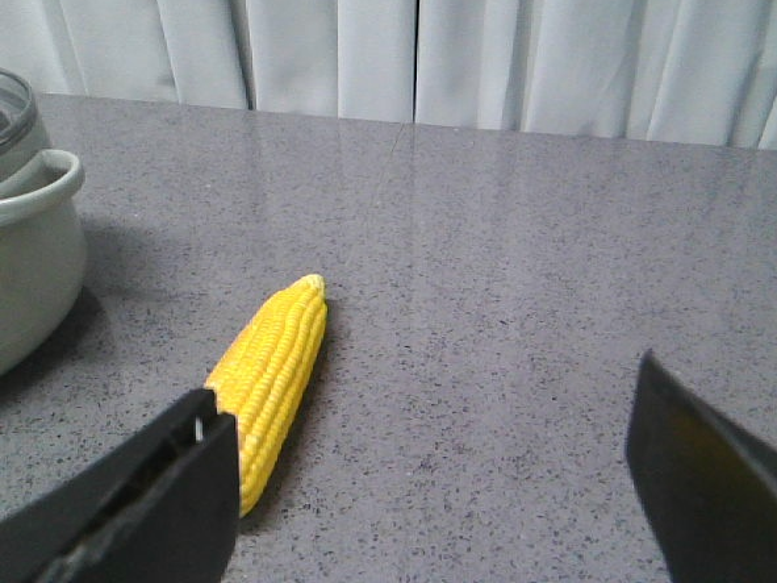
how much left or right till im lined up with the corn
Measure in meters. left 0.086
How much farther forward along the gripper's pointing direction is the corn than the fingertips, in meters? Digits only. 0.190
